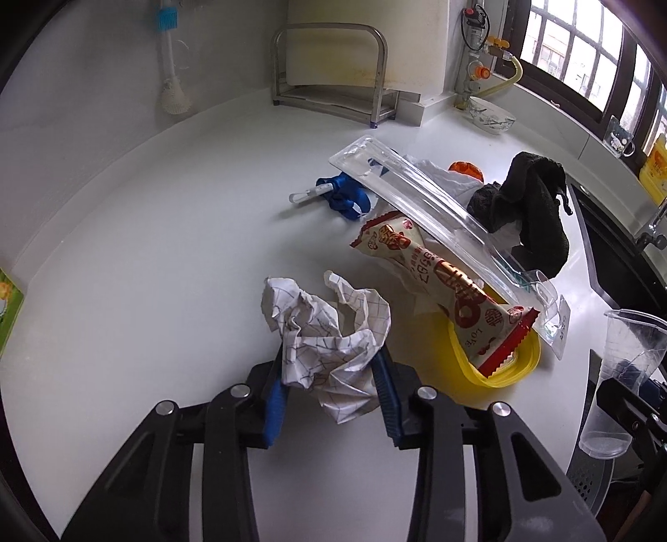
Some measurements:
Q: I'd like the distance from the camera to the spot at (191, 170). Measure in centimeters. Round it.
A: 26 cm
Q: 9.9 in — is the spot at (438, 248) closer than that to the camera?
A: yes
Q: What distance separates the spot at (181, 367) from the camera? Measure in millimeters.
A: 135 mm
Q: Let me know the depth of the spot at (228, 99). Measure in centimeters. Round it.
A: 32 cm
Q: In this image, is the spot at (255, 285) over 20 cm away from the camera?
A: no
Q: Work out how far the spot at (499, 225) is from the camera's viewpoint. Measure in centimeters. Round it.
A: 17 cm
